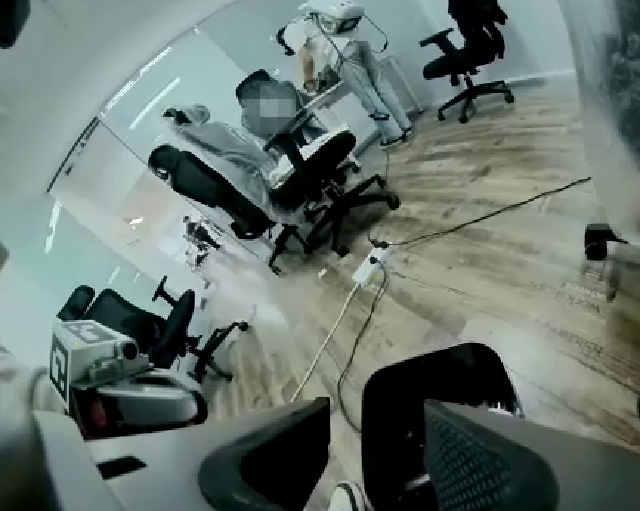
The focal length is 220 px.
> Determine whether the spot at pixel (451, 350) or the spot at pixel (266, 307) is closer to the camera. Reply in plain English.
Of the spot at pixel (451, 350) and the spot at pixel (266, 307), the lower depth value goes to the spot at pixel (451, 350).
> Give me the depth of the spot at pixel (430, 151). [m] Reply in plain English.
The photo places the spot at pixel (430, 151) at a depth of 1.37 m.
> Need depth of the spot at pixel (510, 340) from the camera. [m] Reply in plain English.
The z-distance from the camera to the spot at pixel (510, 340) is 0.37 m.
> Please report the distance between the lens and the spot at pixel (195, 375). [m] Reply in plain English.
In camera coordinates, the spot at pixel (195, 375) has a depth of 1.51 m.
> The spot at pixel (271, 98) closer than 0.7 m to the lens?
no
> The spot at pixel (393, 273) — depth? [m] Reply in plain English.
The camera's distance to the spot at pixel (393, 273) comes out to 0.82 m.
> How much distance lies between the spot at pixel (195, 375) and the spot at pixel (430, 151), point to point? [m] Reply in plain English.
The vector from the spot at pixel (195, 375) to the spot at pixel (430, 151) has a length of 2.33 m.
